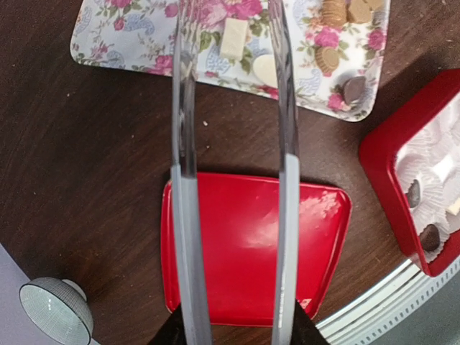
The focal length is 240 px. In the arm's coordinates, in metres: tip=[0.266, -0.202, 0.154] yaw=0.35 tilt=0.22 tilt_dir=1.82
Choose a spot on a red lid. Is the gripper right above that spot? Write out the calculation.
Red lid: pixel (238, 205)
Where the gripper would land: (235, 205)
Offset right in the image ≈ 0.003 m
Offset up in the image ≈ 0.000 m
Image right, in the arm's axes = (cos(yaw), sin(yaw)) = (cos(0.35), sin(0.35)) = (0.939, 0.343)
Image up, in the arm's axes = (-sin(yaw), cos(yaw)) = (-0.343, 0.939)
Move = offset right × image right + offset up × image up = 0.003 × (0.939, 0.343) + 0.000 × (-0.343, 0.939) = (0.003, 0.001) m
New position = tip + move = (0.266, -0.202) + (0.003, 0.001) = (0.269, -0.201) m
Length of the move = √(0.003² + 0.001²) = 0.003 m
Lined up (within 0.02 m)? 0.003 < 0.02, so yes
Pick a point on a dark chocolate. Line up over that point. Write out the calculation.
Dark chocolate: pixel (412, 194)
Where the gripper would land: (235, 205)
Offset right in the image ≈ 0.188 m
Offset up in the image ≈ 0.012 m
Image right, in the arm's axes = (cos(yaw), sin(yaw)) = (cos(0.35), sin(0.35)) = (0.939, 0.343)
Image up, in the arm's axes = (-sin(yaw), cos(yaw)) = (-0.343, 0.939)
Move = offset right × image right + offset up × image up = 0.188 × (0.939, 0.343) + 0.012 × (-0.343, 0.939) = (0.172, 0.076) m
New position = tip + move = (0.266, -0.202) + (0.172, 0.076) = (0.438, -0.126) m
Length of the move = √(0.172² + 0.076²) = 0.188 m
Already lined up (within 0.02 m)? 0.188 ≥ 0.02, so no
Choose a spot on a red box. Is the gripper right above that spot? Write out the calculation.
Red box: pixel (379, 149)
Where the gripper would land: (235, 205)
Offset right in the image ≈ 0.125 m
Offset up in the image ≈ 0.059 m
Image right, in the arm's axes = (cos(yaw), sin(yaw)) = (cos(0.35), sin(0.35)) = (0.939, 0.343)
Image up, in the arm's axes = (-sin(yaw), cos(yaw)) = (-0.343, 0.939)
Move = offset right × image right + offset up × image up = 0.125 × (0.939, 0.343) + 0.059 × (-0.343, 0.939) = (0.097, 0.098) m
New position = tip + move = (0.266, -0.202) + (0.097, 0.098) = (0.363, -0.104) m
Length of the move = √(0.097² + 0.098²) = 0.138 m
Lined up (within 0.02 m)? 0.138 ≥ 0.02, so no
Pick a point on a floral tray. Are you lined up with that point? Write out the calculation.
Floral tray: pixel (118, 34)
Where the gripper would land: (235, 205)
Offset right in the image ≈ -0.111 m
Offset up in the image ≈ 0.170 m
Image right, in the arm's axes = (cos(yaw), sin(yaw)) = (cos(0.35), sin(0.35)) = (0.939, 0.343)
Image up, in the arm's axes = (-sin(yaw), cos(yaw)) = (-0.343, 0.939)
Move = offset right × image right + offset up × image up = -0.111 × (0.939, 0.343) + 0.170 × (-0.343, 0.939) = (-0.163, 0.122) m
New position = tip + move = (0.266, -0.202) + (-0.163, 0.122) = (0.103, -0.080) m
Length of the move = √((-0.163)² + 0.122²) = 0.204 m
Lined up (within 0.02 m)? 0.204 ≥ 0.02, so no
